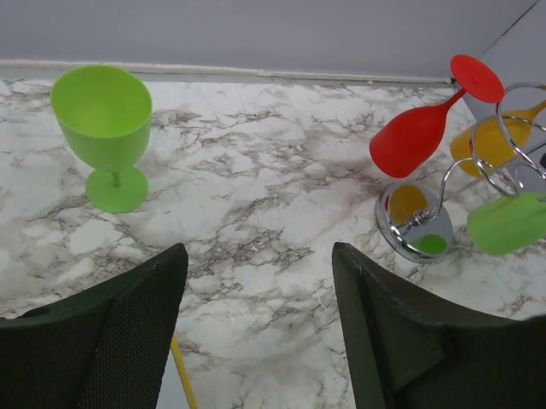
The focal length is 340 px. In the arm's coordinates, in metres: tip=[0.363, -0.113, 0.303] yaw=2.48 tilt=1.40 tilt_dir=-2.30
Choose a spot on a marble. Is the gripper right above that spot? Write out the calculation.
Marble: pixel (264, 176)
Going straight down, the gripper lands at: (187, 340)
Offset right in the image ≈ 0.089 m
Offset up in the image ≈ 0.243 m
Image right, in the arm's axes = (cos(yaw), sin(yaw)) = (cos(2.48), sin(2.48)) = (-0.789, 0.614)
Image up, in the arm's axes = (-sin(yaw), cos(yaw)) = (-0.614, -0.789)
Move = offset right * image right + offset up * image up = 0.089 * (-0.789, 0.614) + 0.243 * (-0.614, -0.789) = (-0.219, -0.137) m
New position = tip + move = (0.363, -0.113) + (-0.219, -0.137) = (0.144, -0.250) m
Distance to move = sqrt((-0.219)^2 + (-0.137)^2) = 0.258 m
Lined up (within 0.02 m)? 0.258 >= 0.02, so no
